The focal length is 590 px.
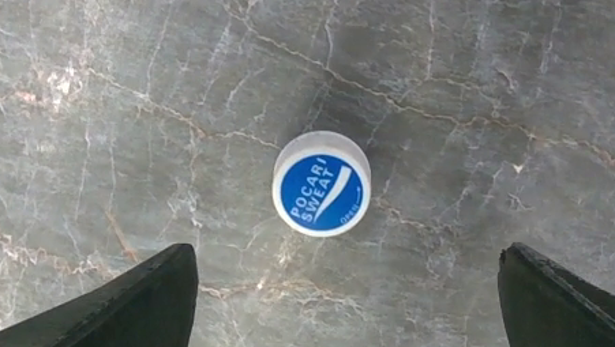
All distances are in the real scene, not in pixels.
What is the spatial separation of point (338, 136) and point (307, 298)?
60 millimetres

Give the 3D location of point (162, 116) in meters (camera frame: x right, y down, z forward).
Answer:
(-0.043, -0.017, 0.183)

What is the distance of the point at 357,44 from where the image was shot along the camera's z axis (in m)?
0.174

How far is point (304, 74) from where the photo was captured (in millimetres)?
177

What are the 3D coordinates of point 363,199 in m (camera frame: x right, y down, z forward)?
(0.017, 0.008, 0.174)

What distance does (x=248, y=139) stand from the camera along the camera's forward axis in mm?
185

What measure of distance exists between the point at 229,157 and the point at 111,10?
54mm

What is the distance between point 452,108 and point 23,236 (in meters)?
0.144

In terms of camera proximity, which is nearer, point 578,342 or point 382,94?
point 578,342

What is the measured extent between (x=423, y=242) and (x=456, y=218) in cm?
1.4

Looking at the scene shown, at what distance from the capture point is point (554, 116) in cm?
17.9

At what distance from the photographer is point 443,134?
0.182m

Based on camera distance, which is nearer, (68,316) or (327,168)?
(68,316)

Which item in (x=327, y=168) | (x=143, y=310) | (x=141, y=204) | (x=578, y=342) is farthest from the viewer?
(x=141, y=204)

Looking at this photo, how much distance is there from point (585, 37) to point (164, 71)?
0.126m

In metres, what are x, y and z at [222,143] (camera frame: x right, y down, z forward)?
(-0.026, -0.009, 0.186)

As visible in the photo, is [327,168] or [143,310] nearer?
[143,310]

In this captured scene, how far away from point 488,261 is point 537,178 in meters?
0.033

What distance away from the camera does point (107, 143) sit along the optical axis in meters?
0.187

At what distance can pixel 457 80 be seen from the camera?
0.578 feet

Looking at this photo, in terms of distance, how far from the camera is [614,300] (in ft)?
0.328

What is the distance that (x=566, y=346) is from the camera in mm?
98

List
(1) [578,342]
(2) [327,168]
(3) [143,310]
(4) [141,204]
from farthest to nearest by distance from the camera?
1. (4) [141,204]
2. (2) [327,168]
3. (3) [143,310]
4. (1) [578,342]
